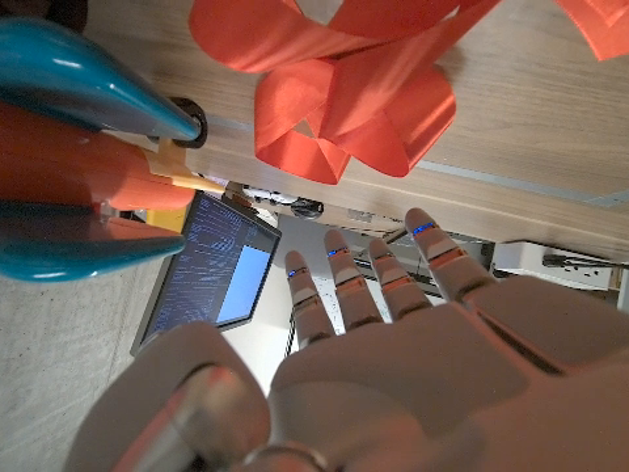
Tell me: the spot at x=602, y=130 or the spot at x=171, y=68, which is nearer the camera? Going with the spot at x=602, y=130.
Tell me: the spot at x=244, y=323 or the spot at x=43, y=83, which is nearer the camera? Going with the spot at x=43, y=83.
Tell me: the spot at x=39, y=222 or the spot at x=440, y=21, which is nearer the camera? Going with the spot at x=440, y=21.
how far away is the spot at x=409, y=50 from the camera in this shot 0.132 meters.
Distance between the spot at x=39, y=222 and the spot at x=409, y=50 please They're about 0.196 meters apart.
